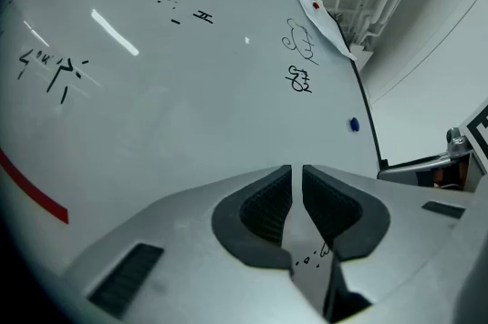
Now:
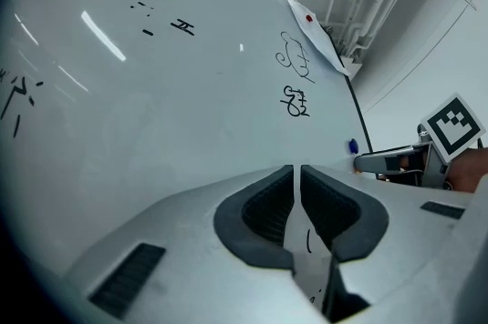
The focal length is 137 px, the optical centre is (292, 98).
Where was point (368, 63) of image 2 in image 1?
[380, 51]
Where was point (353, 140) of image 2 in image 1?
[354, 119]
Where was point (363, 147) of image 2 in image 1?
[365, 128]
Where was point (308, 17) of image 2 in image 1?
[315, 5]
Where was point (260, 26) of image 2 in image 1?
[267, 14]
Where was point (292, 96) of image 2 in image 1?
[296, 74]
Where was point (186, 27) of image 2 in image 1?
[206, 17]
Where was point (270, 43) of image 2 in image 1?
[277, 29]
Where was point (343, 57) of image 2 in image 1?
[353, 45]
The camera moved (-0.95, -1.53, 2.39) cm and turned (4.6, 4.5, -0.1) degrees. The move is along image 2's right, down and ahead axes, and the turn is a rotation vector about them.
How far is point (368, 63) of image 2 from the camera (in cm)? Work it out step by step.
Match in image 1: (380, 51)
Lens distortion: too large to triangulate
Depth ≈ 254.8 cm
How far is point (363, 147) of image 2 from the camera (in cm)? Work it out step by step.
Match in image 1: (365, 128)
Lens distortion: too large to triangulate
Depth ≈ 29.4 cm
